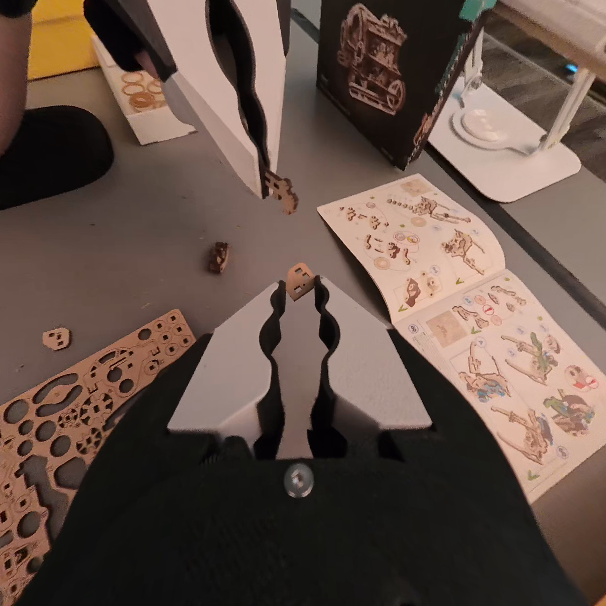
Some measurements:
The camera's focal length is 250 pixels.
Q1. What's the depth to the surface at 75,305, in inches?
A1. 8.7 inches, roughly.

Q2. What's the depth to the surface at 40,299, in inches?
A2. 8.7 inches, roughly.

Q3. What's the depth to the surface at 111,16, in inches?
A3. 4.1 inches, roughly.

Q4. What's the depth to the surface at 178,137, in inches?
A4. 12.4 inches, roughly.

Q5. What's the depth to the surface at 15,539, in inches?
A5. 6.1 inches, roughly.

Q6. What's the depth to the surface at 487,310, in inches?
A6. 9.3 inches, roughly.

